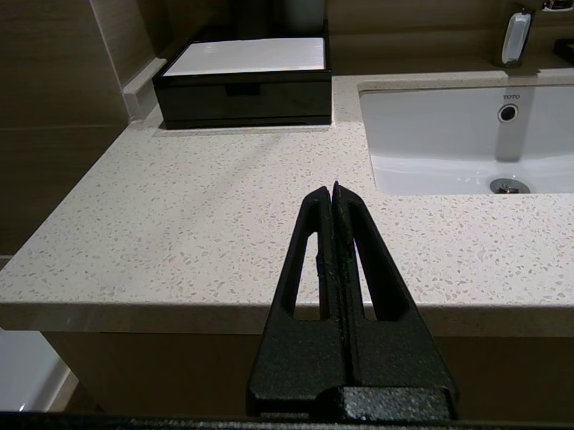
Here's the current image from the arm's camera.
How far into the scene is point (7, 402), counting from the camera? About 0.483 meters.
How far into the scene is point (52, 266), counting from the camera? About 0.331 meters.
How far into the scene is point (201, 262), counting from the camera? About 0.320 meters.
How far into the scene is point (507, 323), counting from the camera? About 0.276 meters.
